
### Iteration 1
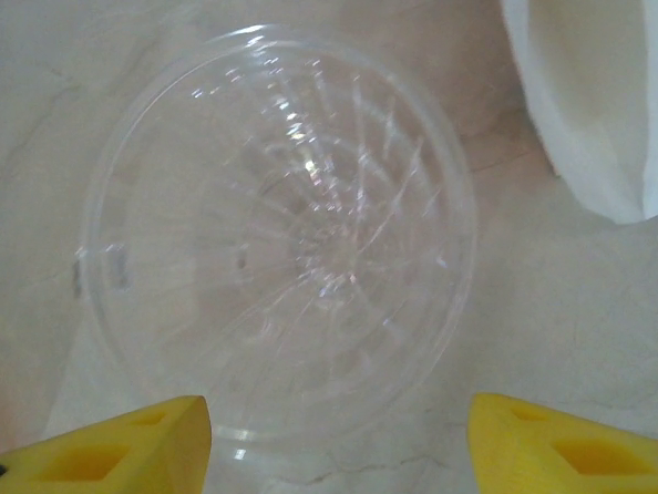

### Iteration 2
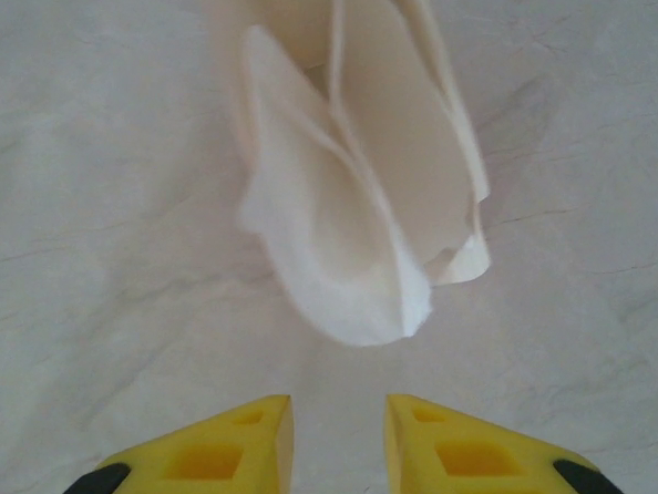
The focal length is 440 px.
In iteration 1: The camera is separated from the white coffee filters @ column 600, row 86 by 16.0 cm.
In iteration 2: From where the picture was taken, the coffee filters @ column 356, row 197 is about 13.4 cm away.
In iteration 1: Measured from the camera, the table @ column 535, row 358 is 15.9 cm away.
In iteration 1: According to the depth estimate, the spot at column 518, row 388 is 16.0 cm from the camera.
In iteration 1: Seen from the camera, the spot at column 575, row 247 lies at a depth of 15.8 cm.
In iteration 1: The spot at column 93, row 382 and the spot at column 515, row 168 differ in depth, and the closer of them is the spot at column 515, row 168.
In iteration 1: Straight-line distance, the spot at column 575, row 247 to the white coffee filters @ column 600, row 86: 6.0 cm.
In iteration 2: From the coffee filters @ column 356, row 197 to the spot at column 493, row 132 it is 12.7 cm.
